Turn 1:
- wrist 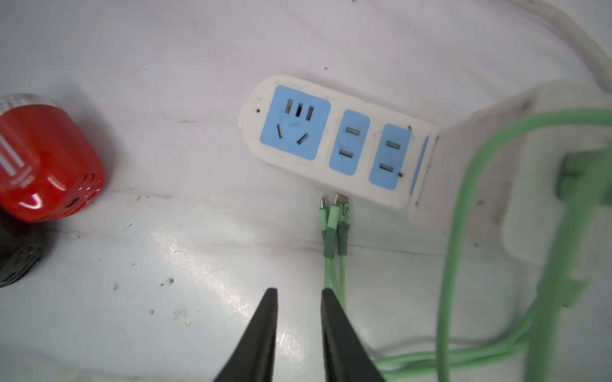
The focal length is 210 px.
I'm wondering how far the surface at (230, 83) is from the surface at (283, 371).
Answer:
19.0 centimetres
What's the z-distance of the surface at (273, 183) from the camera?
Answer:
15.1 centimetres
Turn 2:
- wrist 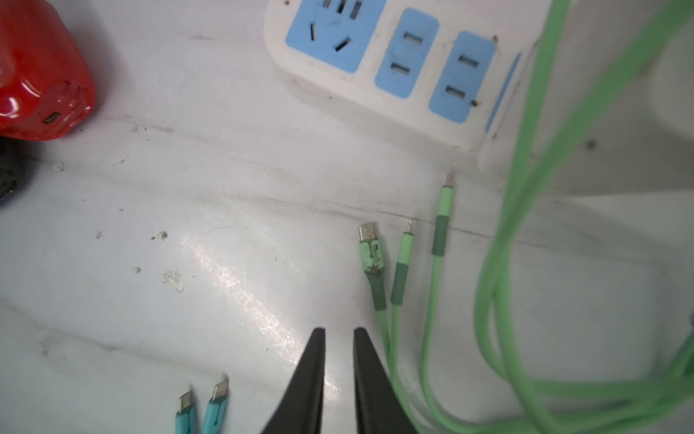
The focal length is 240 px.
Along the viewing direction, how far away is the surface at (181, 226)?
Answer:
13.5 centimetres
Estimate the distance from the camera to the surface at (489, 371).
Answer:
12.1 centimetres
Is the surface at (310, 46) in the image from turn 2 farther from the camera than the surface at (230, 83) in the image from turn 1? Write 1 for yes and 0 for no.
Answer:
0
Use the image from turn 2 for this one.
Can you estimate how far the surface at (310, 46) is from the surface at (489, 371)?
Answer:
16.6 centimetres
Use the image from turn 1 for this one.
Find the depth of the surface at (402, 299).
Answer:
14.6 centimetres
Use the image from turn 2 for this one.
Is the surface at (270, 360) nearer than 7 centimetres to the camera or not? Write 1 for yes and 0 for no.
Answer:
0
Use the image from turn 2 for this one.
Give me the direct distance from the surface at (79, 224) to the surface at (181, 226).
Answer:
6.3 centimetres
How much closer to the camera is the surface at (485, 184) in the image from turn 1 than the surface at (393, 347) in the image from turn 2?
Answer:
4.7 centimetres
